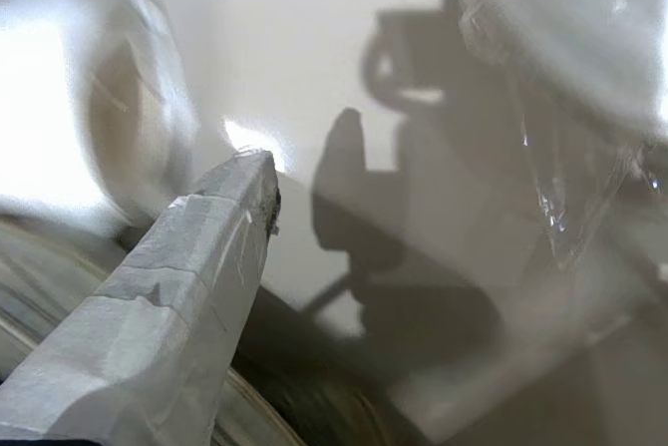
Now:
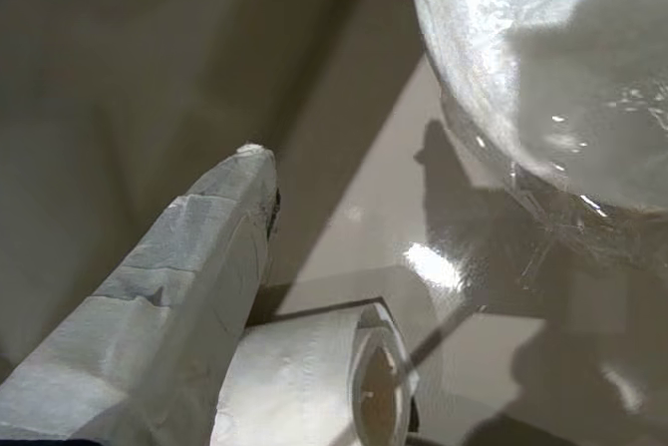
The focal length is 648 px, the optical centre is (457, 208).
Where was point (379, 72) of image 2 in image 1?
out of view
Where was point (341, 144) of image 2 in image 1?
out of view
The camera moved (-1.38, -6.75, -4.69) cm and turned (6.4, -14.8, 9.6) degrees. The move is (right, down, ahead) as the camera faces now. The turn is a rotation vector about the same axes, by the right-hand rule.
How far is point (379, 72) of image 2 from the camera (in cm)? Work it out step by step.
In image 1: out of view, so can't triangulate
Estimated depth ≈ 25.2 cm
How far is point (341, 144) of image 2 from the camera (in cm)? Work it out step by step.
In image 1: out of view, so can't triangulate
Estimated depth ≈ 26.7 cm
